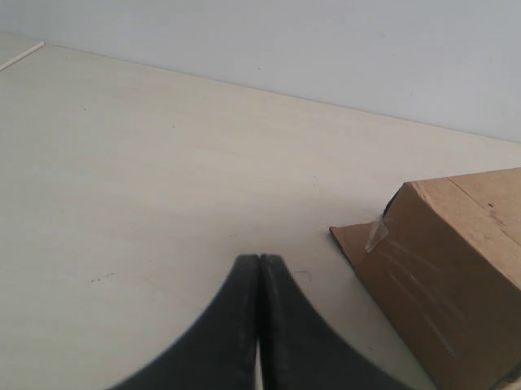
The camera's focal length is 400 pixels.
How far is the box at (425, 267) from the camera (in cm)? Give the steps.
Actual span ~ 14.1 cm
Opposite edges: (425, 180), (425, 369)
Span in the image = 369 - 180 = 189 px
Distance from the camera = focal length * actual span / span in the image = 400 * 14.1 / 189 = 29.8 cm
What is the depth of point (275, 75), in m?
0.672
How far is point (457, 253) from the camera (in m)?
0.272
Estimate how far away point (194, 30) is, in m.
0.638
